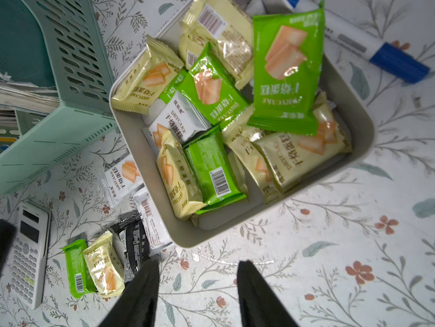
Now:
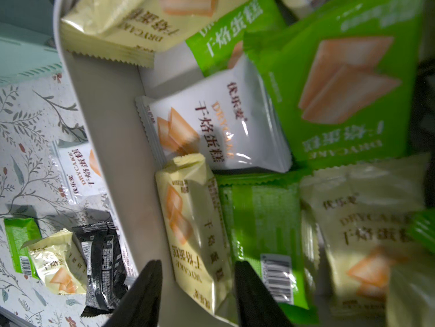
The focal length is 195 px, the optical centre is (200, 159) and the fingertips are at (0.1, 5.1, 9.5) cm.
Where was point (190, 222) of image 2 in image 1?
[170, 163]
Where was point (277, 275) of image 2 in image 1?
[219, 179]
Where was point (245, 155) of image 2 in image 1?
[189, 129]
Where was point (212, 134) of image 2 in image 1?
[174, 125]
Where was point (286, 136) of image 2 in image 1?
[202, 114]
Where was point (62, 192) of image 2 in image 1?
[105, 209]
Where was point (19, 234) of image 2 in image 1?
[75, 255]
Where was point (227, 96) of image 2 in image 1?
[175, 106]
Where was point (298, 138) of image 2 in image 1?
[207, 113]
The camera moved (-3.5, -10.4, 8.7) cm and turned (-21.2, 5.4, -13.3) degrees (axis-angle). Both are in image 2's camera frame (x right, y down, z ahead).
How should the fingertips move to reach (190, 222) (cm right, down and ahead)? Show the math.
Match in image 1: (170, 163)
Lens distortion: small
Without the rotation = (170, 163) rotated by (21.2, -5.4, 13.3) degrees = (157, 78)
Disparity in y = 78 - 222 = -144 px
Pixels from centre = 78 - 159 = -81 px
Depth = (focal length * move down - pixels from centre * move ahead) / disparity = (195 * (-10.4) - (-81) * 8.7) / (-144) = (-2028 - (-704.7)) / (-144) = -1323.3 / (-144) = 9.2 cm
Right of the camera ≈ -0.4 cm
Down from the camera ≈ 2.8 cm
Offset = (right, down, depth) - fingertips = (-0.4, 2.8, 9.2) - (0.1, 5.1, 9.5) = (-0.5, -2.3, -0.3) cm
If I closed now, would that point be between the fingertips? no
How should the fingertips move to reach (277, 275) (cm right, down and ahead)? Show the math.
Match in image 1: (219, 179)
Lens distortion: small
Without the rotation = (219, 179) rotated by (21.2, -5.4, 13.3) degrees = (204, 108)
Disparity in y = 108 - 275 = -167 px
Pixels from centre = 108 - 159 = -51 px
Depth = (focal length * move down - pixels from centre * move ahead) / disparity = (195 * (-10.4) - (-51) * 8.7) / (-167) = (-2028 - (-443.7)) / (-167) = -1584.3 / (-167) = 9.5 cm
Right of the camera ≈ 3.8 cm
Down from the camera ≈ 5.3 cm
Offset = (right, down, depth) - fingertips = (3.8, 5.3, 9.5) - (0.1, 5.1, 9.5) = (3.7, 0.2, 0.0) cm
If I closed now, would that point be between the fingertips? maybe
